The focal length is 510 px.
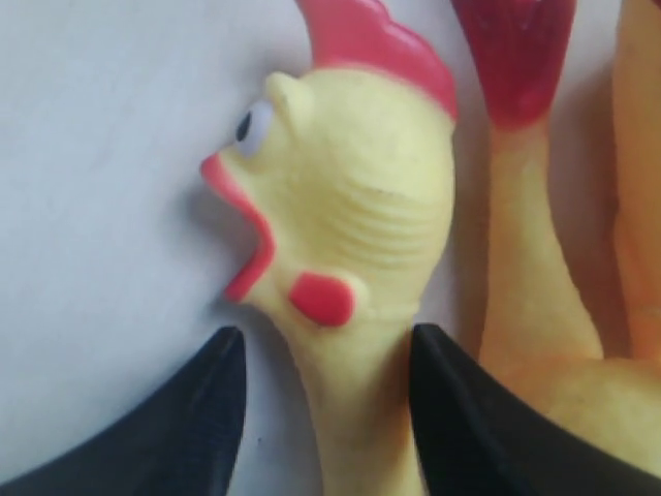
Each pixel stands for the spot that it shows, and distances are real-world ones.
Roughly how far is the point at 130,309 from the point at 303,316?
1.98 inches

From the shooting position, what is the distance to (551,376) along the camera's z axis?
0.125m

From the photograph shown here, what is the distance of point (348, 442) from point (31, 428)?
0.262 feet

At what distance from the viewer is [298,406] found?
0.488 feet

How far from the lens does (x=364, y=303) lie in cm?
10.6

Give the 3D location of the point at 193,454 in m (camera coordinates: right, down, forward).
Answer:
(-0.020, 0.034, 0.077)

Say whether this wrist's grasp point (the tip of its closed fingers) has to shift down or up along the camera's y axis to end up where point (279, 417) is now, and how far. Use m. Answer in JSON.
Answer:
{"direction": "down", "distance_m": 0.024}

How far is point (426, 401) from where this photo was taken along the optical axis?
103 millimetres

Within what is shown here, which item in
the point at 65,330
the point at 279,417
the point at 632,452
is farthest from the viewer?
the point at 279,417

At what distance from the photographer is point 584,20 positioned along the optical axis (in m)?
0.155

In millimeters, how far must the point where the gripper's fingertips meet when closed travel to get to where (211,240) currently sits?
43

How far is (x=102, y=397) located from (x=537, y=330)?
0.373ft

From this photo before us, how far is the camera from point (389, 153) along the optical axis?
0.332ft

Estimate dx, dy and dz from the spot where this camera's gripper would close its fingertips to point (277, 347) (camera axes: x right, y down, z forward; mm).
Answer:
(-14, 2, 23)

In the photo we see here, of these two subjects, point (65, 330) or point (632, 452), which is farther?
point (65, 330)

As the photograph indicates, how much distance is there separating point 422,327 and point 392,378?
1.3 centimetres

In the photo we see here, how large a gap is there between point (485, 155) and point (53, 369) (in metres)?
0.131

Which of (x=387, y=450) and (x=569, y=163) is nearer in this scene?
(x=387, y=450)

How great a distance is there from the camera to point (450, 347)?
4.00 inches

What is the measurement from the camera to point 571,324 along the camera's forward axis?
0.132m

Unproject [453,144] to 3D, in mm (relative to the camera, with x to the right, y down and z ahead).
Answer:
(36, -24, 148)

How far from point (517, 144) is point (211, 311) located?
0.089 meters

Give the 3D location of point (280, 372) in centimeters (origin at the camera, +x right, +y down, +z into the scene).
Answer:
(-1.4, 4.2, 14.5)

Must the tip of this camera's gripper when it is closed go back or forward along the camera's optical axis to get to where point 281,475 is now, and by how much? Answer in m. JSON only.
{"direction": "forward", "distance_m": 0.031}

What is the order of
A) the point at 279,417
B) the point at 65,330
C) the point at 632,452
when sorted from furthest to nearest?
1. the point at 279,417
2. the point at 65,330
3. the point at 632,452

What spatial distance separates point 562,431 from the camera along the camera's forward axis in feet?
0.242
